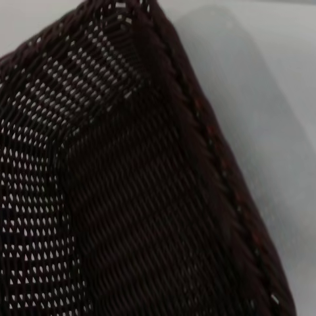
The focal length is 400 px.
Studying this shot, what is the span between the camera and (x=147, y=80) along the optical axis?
38.9 centimetres

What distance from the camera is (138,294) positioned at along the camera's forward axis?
0.35 m

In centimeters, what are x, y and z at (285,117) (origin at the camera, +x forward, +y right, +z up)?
(32.1, 10.4, 3.4)

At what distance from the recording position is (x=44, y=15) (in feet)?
1.62

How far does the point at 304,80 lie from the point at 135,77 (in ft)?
0.51

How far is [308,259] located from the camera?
296mm

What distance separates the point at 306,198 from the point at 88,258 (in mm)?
208

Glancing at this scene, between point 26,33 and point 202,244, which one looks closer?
point 202,244

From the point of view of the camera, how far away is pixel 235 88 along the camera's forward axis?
0.34m

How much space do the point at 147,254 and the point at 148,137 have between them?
0.11 m

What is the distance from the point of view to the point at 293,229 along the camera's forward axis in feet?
1.00

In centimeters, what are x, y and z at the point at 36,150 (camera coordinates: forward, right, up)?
(40.9, -12.2, 0.8)

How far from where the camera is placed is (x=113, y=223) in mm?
378

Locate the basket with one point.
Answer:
(115, 198)

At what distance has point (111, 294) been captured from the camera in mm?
362

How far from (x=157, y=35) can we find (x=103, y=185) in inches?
6.56

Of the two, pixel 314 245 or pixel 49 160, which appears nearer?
pixel 314 245
